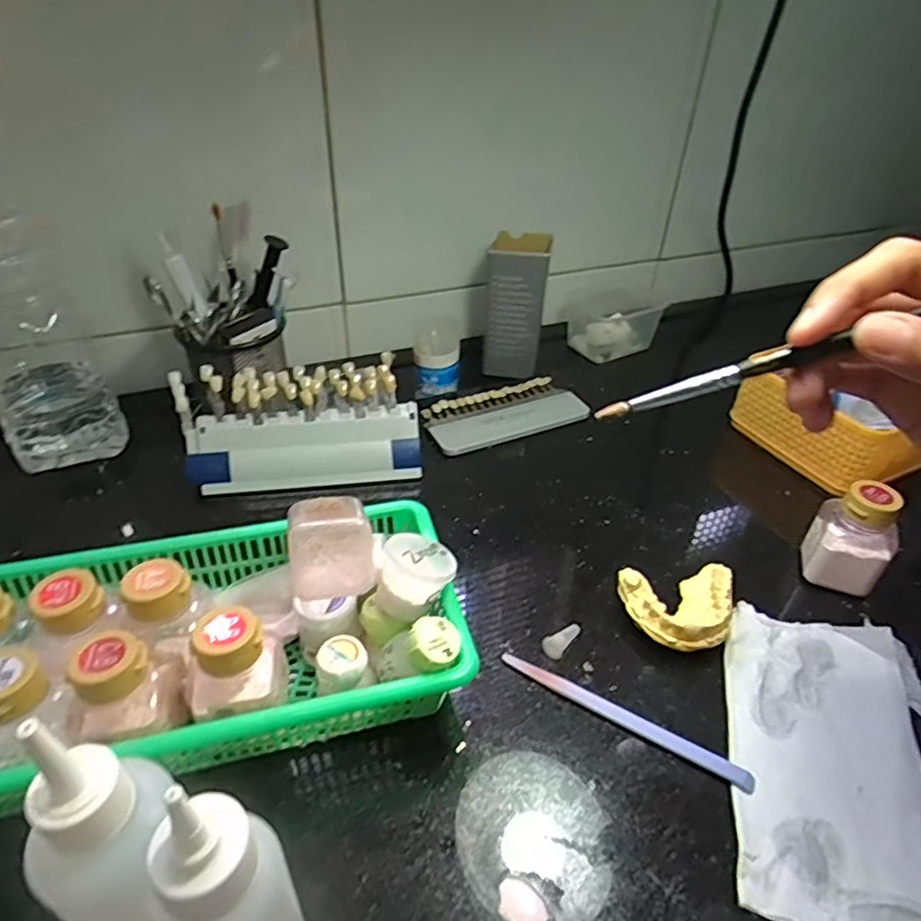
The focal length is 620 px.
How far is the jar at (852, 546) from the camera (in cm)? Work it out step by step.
Edges: (859, 480), (859, 597)
Physical size ≈ 7.6 cm
Size in pixels = 597 − 480 = 117 px
Depth = focal length × physical size / size in pixels = 620 × 7.6 / 117 = 40.3 cm
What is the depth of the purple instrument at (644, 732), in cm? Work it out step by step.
Edges: (502, 654), (755, 786)
Physical size ≈ 15.5 cm
Size in pixels = √((755 − 502)² + (786 − 654)²) = 285 px
Depth = focal length × physical size / size in pixels = 620 × 15.5 / 285 = 33.7 cm
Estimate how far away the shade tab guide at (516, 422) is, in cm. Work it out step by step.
Edges: (428, 433), (575, 394)
Physical size ≈ 13.8 cm
Size in pixels = √((575 − 428)² + (433 − 394)²) = 152 px
Depth = focal length × physical size / size in pixels = 620 × 13.8 / 152 = 56.3 cm
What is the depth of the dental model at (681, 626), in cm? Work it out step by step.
Edges: (616, 593), (732, 593)
Physical size ≈ 7.1 cm
Size in pixels = 732 − 616 = 116 px
Depth = focal length × physical size / size in pixels = 620 × 7.1 / 116 = 37.9 cm
